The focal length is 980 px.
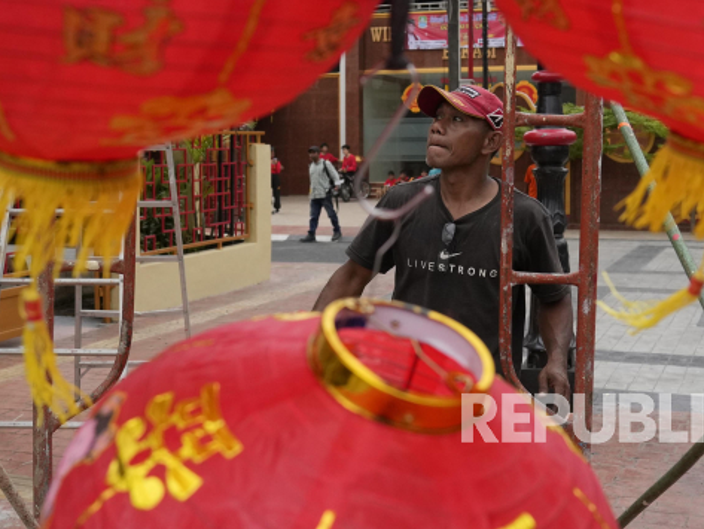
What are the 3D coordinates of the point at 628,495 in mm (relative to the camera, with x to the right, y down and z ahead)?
(1347, 1120, 4810)

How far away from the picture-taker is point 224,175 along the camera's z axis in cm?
1098

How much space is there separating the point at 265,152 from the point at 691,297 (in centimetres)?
1059

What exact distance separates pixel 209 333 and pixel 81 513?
281 mm

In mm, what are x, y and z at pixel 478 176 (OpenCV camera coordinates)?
(452, -314, 3496)

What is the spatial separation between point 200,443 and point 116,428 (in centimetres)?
14

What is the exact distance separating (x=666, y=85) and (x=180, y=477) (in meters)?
0.66

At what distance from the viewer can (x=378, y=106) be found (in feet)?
87.6

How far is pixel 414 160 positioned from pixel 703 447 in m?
25.0

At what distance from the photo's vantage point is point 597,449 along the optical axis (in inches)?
222

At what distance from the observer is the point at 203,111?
111 centimetres

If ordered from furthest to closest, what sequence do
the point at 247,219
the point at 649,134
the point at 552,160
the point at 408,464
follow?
the point at 649,134 > the point at 247,219 > the point at 552,160 > the point at 408,464

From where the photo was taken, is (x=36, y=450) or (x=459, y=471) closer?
(x=459, y=471)

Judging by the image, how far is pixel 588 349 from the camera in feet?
11.1

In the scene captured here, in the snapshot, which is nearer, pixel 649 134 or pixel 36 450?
pixel 36 450

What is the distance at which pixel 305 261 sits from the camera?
46.4 feet

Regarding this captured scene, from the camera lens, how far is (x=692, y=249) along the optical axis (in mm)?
11758

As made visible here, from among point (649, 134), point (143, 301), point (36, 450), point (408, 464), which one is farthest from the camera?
point (649, 134)

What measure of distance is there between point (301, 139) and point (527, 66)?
650 cm

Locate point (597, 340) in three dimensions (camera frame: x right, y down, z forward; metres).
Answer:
(2.10, 0.65, 8.40)

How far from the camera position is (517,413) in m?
1.14

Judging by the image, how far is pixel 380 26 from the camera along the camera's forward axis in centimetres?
2292

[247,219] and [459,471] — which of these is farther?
[247,219]
